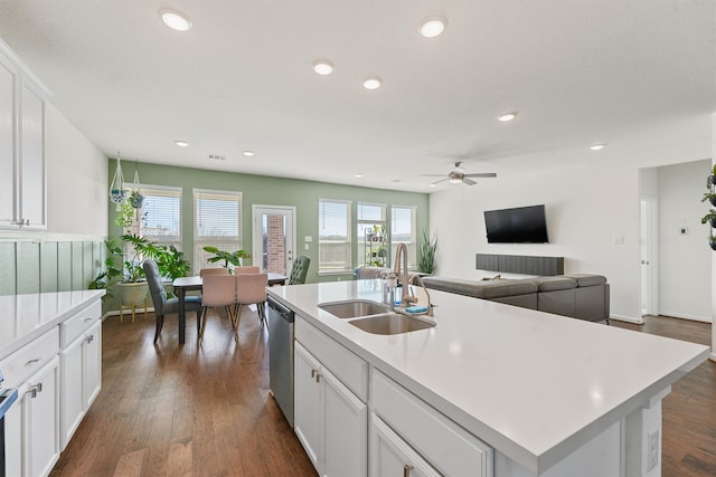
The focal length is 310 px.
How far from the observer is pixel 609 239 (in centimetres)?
495

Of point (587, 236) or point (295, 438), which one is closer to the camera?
point (295, 438)

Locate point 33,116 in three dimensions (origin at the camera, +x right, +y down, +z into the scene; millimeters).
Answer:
(-2083, -781, 2016)

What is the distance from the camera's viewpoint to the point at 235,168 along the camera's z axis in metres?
5.52

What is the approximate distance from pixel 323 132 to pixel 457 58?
1857 millimetres

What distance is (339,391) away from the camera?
130 cm

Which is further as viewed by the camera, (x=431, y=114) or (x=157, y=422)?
(x=431, y=114)

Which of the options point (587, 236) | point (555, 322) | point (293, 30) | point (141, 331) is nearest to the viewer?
point (555, 322)

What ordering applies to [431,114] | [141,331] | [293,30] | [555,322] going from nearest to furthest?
[555,322], [293,30], [431,114], [141,331]

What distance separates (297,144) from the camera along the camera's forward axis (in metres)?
4.20

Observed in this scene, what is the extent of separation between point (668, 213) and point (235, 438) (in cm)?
672

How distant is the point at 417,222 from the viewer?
827 cm

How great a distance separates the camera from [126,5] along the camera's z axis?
1.72 metres

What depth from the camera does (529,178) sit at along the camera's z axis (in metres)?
6.07

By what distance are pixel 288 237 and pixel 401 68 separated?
15.2 ft

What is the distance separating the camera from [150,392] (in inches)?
99.9

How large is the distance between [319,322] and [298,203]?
207 inches

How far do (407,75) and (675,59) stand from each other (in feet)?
6.16

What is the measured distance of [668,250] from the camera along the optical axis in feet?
16.5

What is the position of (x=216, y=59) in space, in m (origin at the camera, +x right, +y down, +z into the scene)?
(-1.01, -1.28, 2.25)

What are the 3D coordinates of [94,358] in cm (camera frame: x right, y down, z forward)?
(-183, 83, 218)

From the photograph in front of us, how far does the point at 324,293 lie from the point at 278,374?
0.66 m
